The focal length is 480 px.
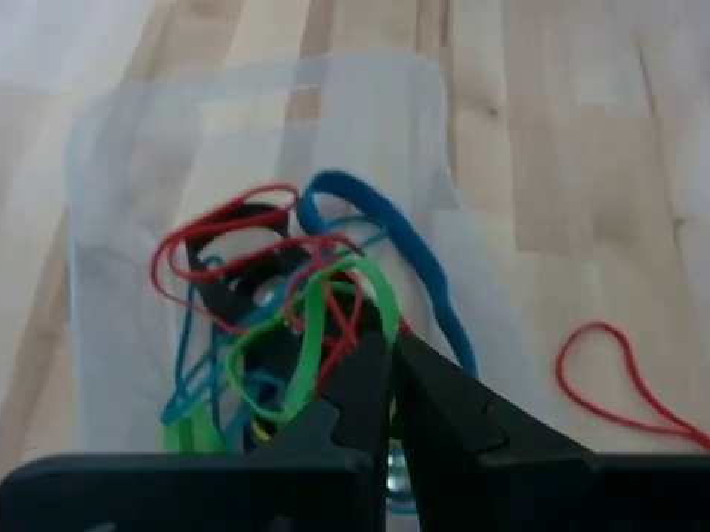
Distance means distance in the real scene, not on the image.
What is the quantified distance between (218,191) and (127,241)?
5.1cm

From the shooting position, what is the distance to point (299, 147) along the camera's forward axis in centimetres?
26.7

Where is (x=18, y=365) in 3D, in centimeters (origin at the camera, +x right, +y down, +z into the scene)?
(-14.5, 4.3, 20.2)

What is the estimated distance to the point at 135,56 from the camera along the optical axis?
0.289 meters

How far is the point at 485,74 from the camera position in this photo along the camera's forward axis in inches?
11.98

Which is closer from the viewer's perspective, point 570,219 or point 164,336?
point 164,336

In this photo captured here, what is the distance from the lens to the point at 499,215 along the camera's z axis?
257 mm

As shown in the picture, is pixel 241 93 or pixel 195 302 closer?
pixel 195 302

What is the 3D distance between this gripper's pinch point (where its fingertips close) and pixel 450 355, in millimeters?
111

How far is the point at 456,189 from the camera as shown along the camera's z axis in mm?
262

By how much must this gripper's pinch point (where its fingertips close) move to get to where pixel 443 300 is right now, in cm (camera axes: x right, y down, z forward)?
(3.1, -0.5, 10.6)

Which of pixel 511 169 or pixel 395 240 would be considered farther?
pixel 511 169

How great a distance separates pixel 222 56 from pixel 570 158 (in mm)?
217

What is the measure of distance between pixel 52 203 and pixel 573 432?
27.1cm

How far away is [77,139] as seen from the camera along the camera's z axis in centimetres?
25.8

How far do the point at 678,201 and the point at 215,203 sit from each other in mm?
255

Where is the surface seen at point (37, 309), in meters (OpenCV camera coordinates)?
(-0.145, 0.020, 0.215)

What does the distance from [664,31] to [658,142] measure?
10.7 cm

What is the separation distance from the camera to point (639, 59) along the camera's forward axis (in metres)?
0.321

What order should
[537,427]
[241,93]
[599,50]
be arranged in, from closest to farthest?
[537,427] → [241,93] → [599,50]

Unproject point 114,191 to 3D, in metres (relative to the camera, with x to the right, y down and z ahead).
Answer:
(-0.125, -0.039, 0.246)

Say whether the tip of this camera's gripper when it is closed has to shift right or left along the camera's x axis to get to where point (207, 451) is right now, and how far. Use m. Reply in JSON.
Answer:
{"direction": "left", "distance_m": 0.060}

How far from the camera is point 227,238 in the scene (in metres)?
0.213

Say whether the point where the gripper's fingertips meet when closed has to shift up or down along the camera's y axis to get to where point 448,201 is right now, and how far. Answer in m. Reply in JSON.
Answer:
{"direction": "up", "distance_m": 0.055}

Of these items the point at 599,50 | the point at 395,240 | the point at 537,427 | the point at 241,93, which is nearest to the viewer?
the point at 537,427

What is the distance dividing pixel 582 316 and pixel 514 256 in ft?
0.142

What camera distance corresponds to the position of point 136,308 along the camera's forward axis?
0.218 m
